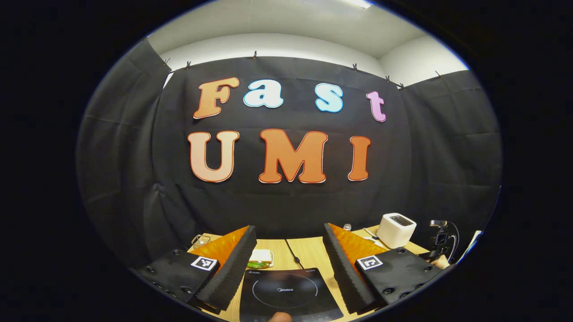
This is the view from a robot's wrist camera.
The camera is separated from the spot at pixel (x=307, y=137) by 0.728 meters.
The spot at pixel (x=335, y=166) is at a depth of 0.760 meters.
Straight-line distance, the toaster at (x=396, y=229) to the spot at pixel (x=399, y=99): 1.216 meters.
